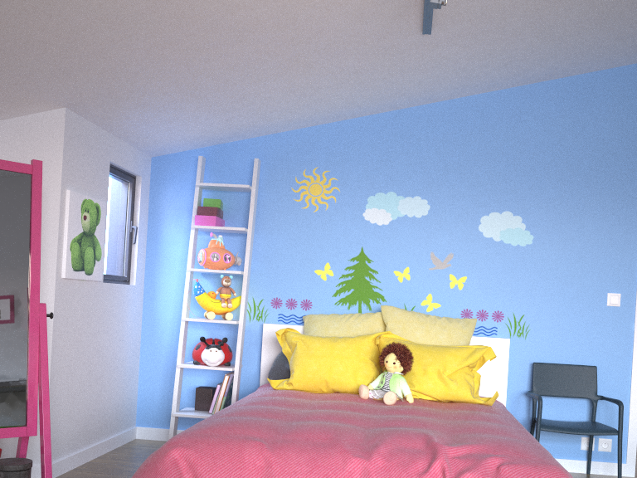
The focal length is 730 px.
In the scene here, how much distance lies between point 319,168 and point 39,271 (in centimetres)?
214

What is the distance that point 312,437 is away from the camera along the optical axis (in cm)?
272

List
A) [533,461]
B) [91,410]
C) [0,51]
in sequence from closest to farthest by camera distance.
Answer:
[533,461]
[0,51]
[91,410]

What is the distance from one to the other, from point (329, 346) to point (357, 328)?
0.36 metres

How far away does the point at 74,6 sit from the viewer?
2723 mm

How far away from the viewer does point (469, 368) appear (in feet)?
13.2

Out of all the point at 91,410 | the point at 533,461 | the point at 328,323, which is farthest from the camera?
the point at 328,323

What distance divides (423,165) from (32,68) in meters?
2.40

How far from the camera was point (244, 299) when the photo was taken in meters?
4.54

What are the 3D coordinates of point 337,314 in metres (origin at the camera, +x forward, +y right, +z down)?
(4.51, 0.12, 0.46)

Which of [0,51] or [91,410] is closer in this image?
[0,51]

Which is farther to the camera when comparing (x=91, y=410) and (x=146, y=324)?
(x=146, y=324)

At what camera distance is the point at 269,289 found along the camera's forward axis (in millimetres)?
4749

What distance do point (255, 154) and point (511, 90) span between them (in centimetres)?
168

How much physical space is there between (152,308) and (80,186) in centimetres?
119

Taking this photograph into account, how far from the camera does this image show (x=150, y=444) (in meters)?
4.60

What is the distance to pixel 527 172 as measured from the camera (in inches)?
182

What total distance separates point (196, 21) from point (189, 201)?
198 cm

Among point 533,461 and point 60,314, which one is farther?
point 60,314

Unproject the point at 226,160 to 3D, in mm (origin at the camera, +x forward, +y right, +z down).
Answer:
(4860, -593, -504)

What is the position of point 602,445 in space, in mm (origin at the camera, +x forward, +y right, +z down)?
(4402, 1762, 1274)

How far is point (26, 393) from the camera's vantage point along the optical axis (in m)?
2.99

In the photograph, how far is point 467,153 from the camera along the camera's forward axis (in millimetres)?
4673
